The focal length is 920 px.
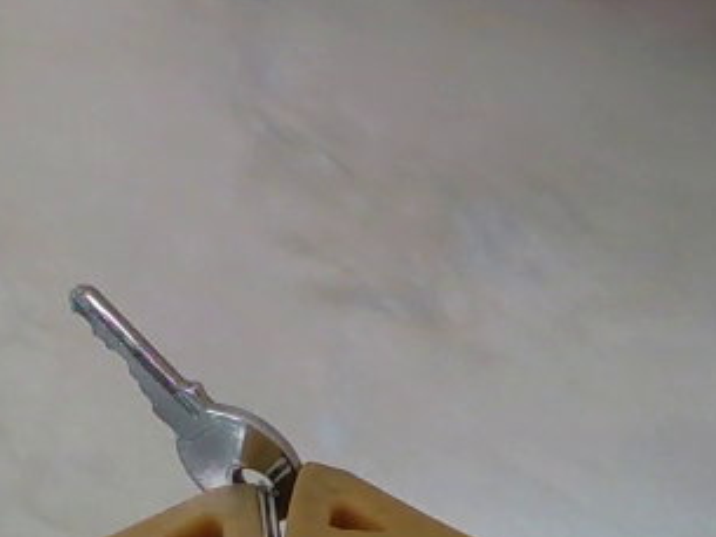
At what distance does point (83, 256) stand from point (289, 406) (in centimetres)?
8.3

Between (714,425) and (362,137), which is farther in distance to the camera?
(362,137)

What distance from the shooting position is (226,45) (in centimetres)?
22.7

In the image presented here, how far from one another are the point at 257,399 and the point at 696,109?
0.393ft

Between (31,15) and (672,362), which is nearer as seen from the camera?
(672,362)

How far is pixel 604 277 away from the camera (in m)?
0.18

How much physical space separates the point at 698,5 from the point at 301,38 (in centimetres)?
8.9

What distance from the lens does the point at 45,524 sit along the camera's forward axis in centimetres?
27.2

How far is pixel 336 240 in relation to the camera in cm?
21.1

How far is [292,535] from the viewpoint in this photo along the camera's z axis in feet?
0.26

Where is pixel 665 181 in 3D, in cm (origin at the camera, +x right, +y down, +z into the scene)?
(5.6, -1.6, 17.1)

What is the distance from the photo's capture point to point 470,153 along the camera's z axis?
192 mm

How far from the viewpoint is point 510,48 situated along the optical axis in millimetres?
186

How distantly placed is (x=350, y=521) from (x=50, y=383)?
206mm

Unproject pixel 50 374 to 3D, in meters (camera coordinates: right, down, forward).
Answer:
(-0.092, 0.031, 0.269)

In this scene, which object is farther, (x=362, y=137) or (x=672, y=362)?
(x=362, y=137)

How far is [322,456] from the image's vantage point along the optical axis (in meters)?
0.21

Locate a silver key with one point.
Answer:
(158,378)
